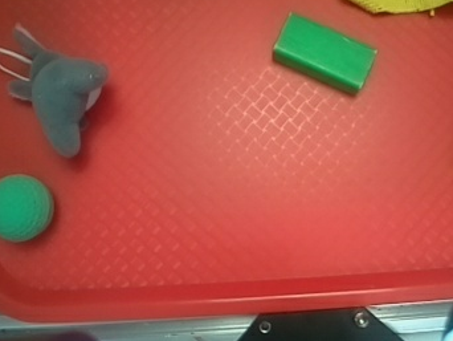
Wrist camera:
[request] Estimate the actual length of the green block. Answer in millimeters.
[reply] 61
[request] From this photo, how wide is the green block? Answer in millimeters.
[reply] 31
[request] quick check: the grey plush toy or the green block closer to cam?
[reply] grey plush toy
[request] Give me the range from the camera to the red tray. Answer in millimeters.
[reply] 266
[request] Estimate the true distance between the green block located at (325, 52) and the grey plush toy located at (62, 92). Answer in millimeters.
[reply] 155
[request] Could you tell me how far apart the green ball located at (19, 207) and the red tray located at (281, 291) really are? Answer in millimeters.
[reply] 163
